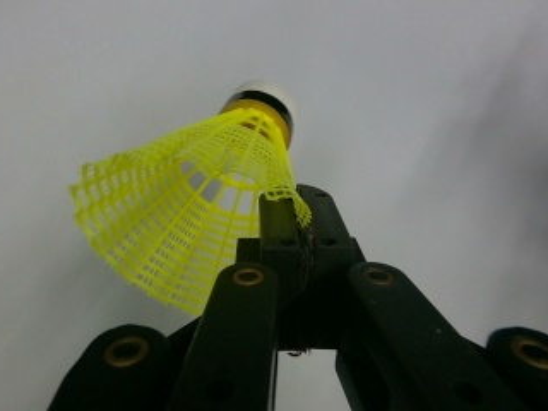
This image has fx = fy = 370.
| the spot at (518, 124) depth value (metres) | 0.225 |
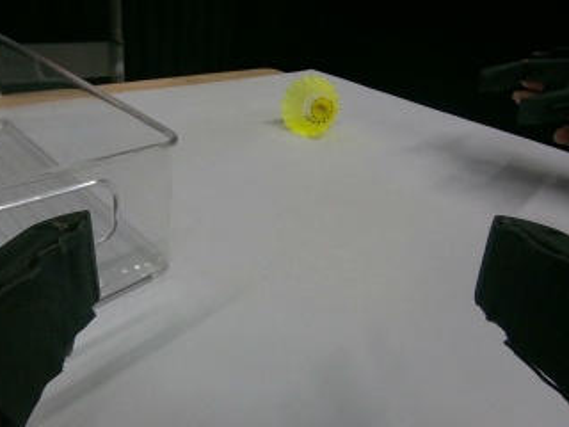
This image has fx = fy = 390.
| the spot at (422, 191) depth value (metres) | 0.354 |
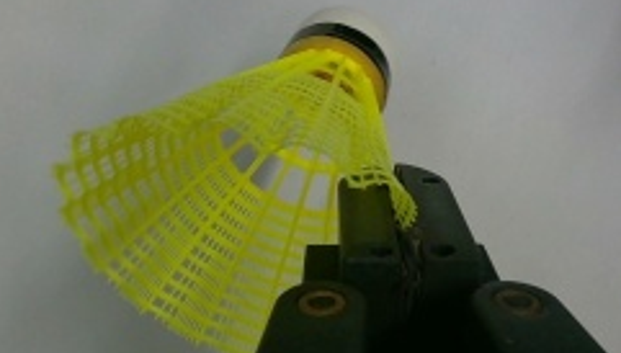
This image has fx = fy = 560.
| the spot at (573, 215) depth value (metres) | 0.195 |
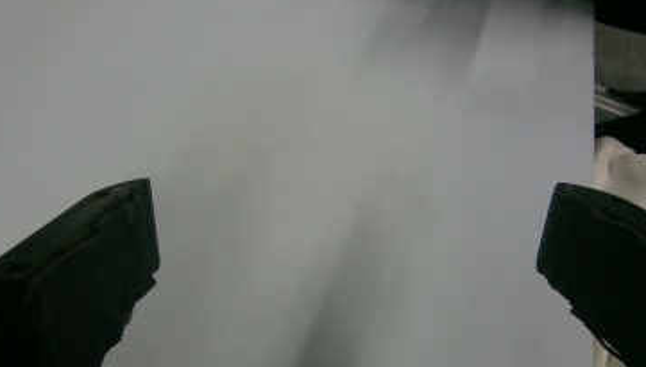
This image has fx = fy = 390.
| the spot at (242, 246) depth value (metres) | 0.179 |
